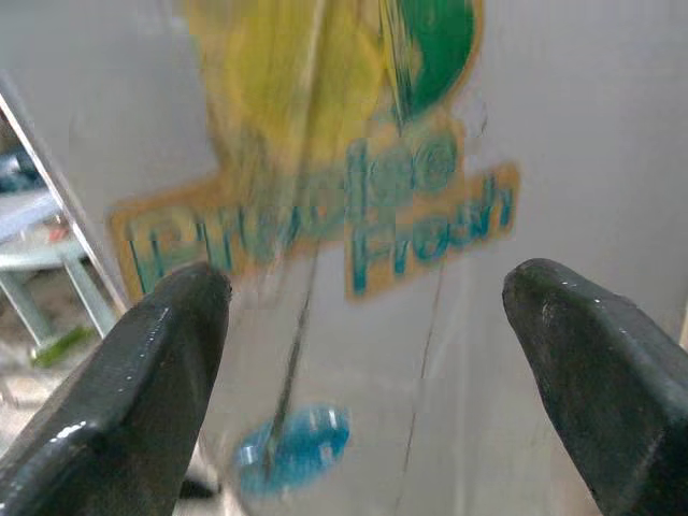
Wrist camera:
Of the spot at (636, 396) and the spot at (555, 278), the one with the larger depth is the spot at (555, 278).
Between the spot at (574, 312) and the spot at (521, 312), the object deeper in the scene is the spot at (521, 312).
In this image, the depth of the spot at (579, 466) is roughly 3.1 in.
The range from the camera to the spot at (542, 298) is 3.5 in.
